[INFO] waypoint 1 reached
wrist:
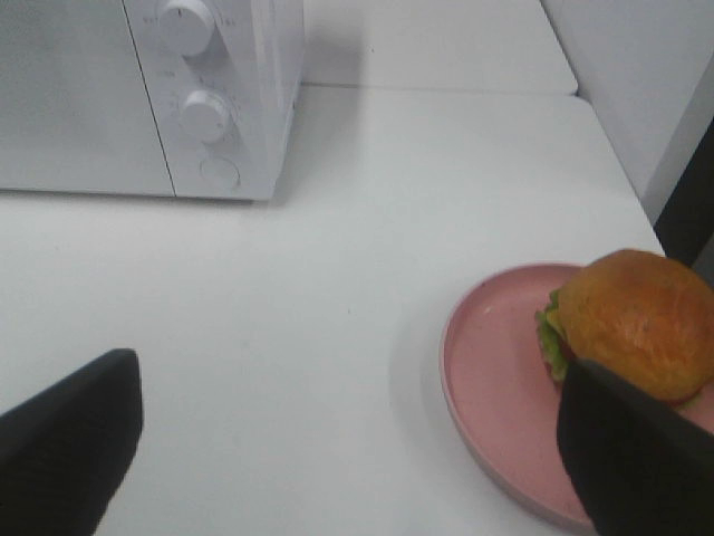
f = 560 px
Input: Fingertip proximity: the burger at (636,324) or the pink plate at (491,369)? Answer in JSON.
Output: {"answer": "burger"}
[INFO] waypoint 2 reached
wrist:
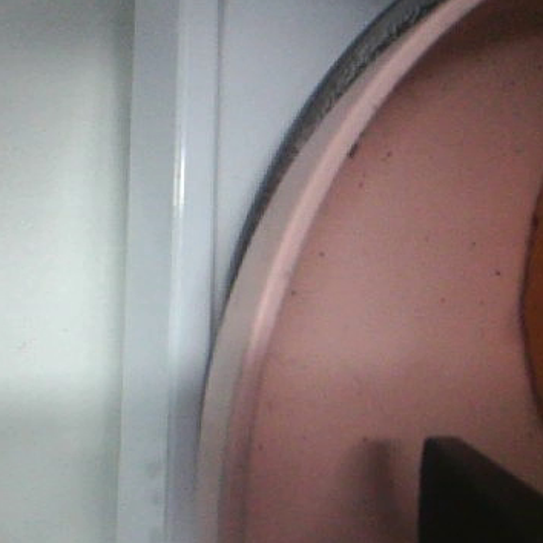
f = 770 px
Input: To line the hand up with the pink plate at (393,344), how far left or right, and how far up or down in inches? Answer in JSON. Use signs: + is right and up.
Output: {"right_in": 1.5, "up_in": 0.5}
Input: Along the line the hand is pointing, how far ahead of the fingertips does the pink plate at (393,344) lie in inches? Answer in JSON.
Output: {"answer_in": 1.2}
